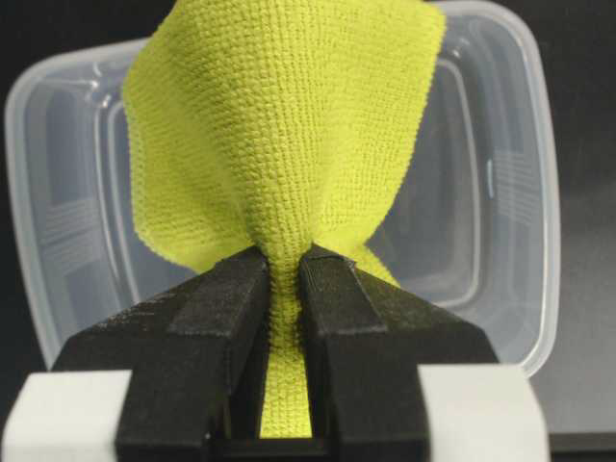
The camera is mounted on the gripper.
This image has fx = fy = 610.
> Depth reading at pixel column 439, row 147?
270 millimeters
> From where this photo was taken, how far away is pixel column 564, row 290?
277 millimeters
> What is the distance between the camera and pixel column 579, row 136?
269 millimeters
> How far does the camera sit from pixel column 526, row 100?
252 millimeters
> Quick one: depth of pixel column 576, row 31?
266 millimeters
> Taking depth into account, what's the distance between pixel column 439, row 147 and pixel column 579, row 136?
62 millimeters
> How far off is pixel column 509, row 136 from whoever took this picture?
258 millimeters
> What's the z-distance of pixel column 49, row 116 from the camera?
259 millimeters
